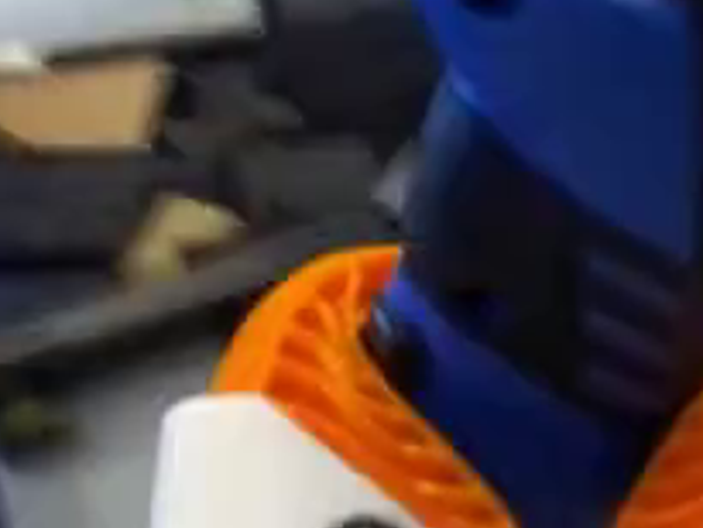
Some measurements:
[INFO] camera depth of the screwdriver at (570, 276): 0.146 m
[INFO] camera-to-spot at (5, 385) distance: 0.331 m
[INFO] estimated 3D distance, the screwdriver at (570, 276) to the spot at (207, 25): 2.214 m
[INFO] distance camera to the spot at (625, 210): 0.141 m
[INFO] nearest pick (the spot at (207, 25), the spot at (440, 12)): the spot at (440, 12)
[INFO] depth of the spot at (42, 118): 1.927 m
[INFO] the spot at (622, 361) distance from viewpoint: 0.147 m
